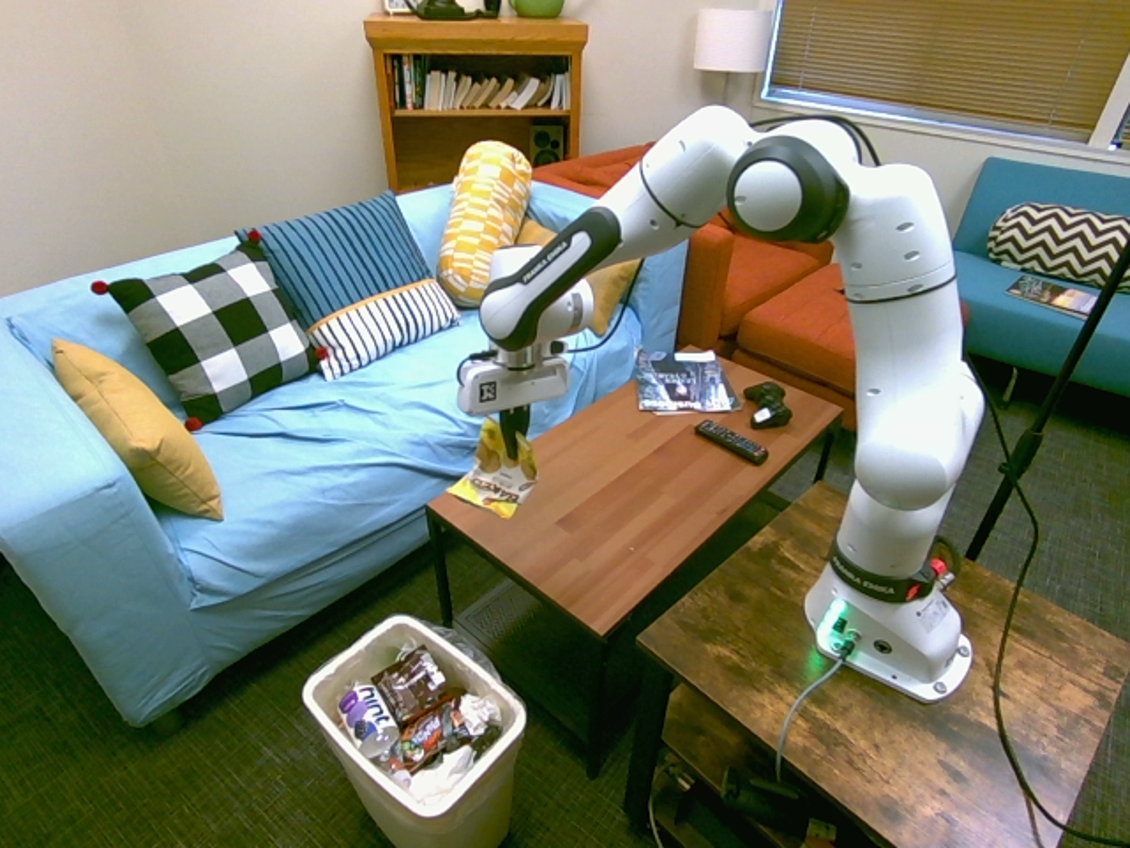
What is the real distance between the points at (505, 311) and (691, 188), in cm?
28.5
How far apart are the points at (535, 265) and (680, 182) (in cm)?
20.9
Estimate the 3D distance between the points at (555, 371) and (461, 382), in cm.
17.2
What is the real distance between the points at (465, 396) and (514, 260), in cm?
21.7
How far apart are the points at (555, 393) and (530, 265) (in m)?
0.312
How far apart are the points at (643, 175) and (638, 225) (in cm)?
5.6
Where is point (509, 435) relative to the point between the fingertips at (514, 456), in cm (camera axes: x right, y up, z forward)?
-0.7, 3.6, -2.9
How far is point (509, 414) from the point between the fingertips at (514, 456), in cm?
8.7
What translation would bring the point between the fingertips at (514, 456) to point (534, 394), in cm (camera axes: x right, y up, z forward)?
3.5, 10.3, -3.8
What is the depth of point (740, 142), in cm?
76.4
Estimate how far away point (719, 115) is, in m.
0.764
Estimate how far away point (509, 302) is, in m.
0.922
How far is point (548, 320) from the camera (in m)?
0.949
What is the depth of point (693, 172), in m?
0.780
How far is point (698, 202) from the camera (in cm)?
80.3
